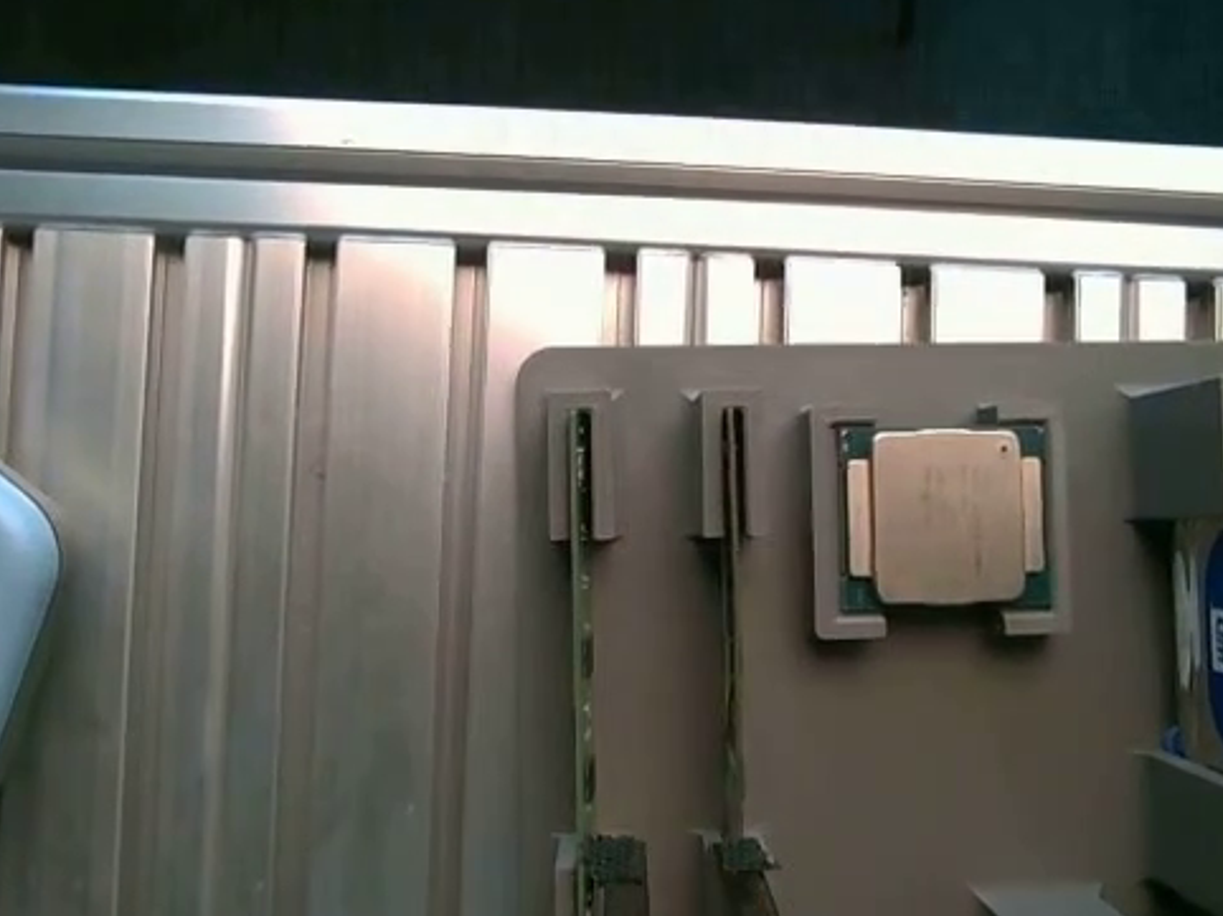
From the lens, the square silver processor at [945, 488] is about 24.5 centimetres away.
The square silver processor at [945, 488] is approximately 3.8 centimetres in width.
